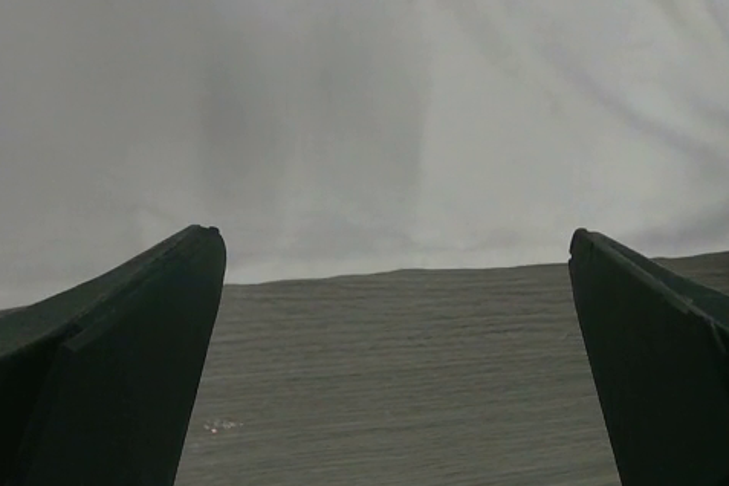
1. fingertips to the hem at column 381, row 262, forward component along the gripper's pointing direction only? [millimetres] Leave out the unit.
45
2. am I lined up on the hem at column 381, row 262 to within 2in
no
